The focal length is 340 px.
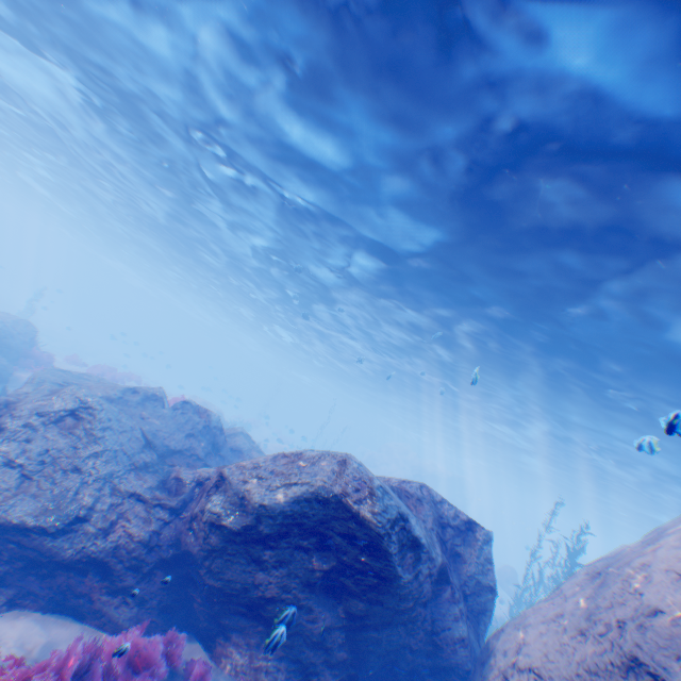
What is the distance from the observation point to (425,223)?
1097 cm

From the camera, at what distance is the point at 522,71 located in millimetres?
6152

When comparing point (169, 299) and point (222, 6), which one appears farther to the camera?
point (169, 299)

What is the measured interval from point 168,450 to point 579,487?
123ft

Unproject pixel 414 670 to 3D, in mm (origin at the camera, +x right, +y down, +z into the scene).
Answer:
(1401, 6258, 6449)

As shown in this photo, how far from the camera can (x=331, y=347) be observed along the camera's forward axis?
32844mm

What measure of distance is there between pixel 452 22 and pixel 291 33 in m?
3.74

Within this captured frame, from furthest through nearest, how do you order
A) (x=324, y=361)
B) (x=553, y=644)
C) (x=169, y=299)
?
(x=169, y=299)
(x=324, y=361)
(x=553, y=644)

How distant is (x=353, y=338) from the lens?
1043 inches

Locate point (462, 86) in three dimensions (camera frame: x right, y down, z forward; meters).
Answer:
(2.46, -5.12, 6.87)

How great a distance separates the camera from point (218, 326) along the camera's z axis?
6362cm

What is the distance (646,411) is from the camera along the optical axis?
1427 centimetres

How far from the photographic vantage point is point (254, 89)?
9625 mm

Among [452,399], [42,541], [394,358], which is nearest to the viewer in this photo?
[42,541]

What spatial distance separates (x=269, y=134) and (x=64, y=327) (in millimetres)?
57123

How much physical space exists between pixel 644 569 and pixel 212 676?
7285 millimetres

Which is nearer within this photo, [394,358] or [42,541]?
[42,541]

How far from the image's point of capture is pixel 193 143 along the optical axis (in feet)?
44.6

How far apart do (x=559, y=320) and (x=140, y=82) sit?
55.1 ft

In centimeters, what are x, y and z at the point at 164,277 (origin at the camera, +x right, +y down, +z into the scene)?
(-2360, -848, 4562)

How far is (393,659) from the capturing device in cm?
632

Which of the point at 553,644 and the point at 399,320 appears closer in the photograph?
the point at 553,644

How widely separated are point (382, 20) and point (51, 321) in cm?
6073
